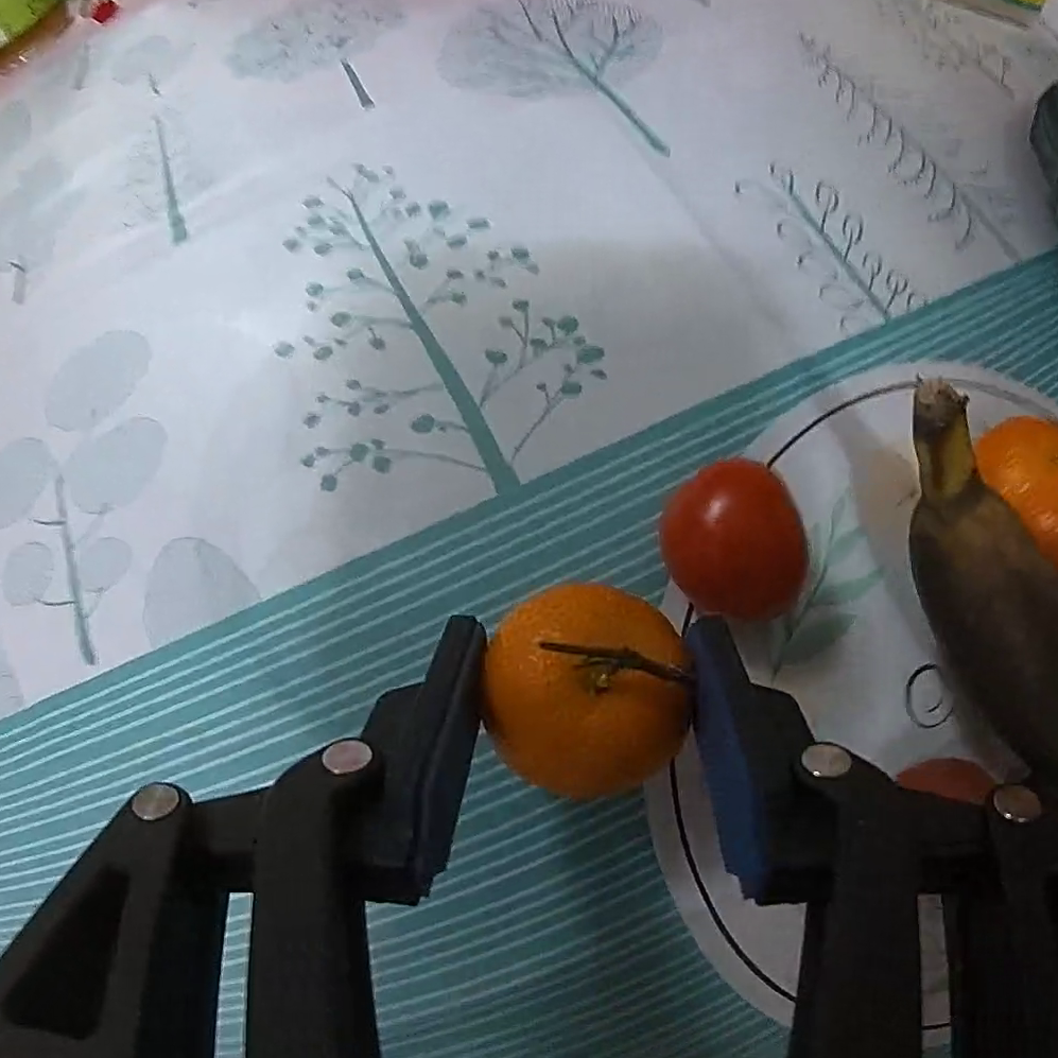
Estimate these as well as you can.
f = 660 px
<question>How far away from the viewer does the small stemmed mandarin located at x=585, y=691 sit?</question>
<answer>Looks like 10.0 centimeters.</answer>
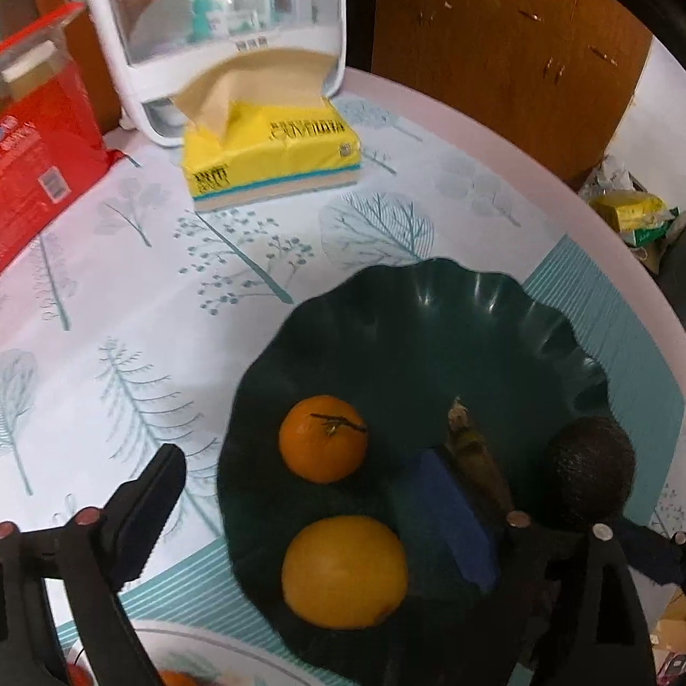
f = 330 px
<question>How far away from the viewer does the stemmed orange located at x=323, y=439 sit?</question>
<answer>Looks like 13.5 centimeters.</answer>
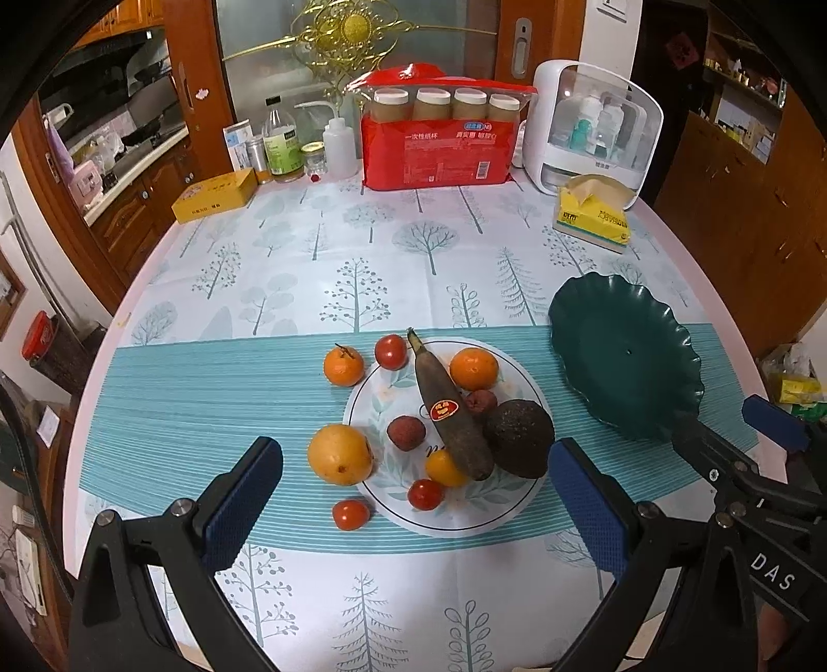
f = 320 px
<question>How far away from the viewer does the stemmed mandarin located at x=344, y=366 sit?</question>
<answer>Looks like 29.2 centimeters.</answer>
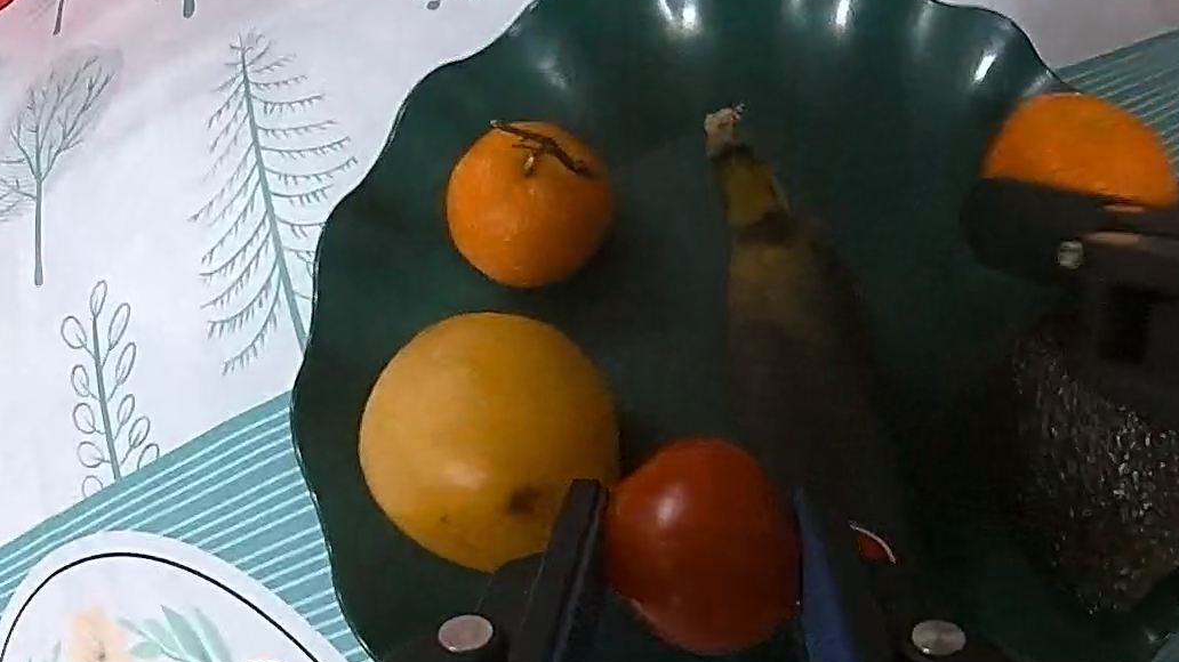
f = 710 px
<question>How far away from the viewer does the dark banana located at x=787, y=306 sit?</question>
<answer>Looks like 13.1 centimeters.</answer>
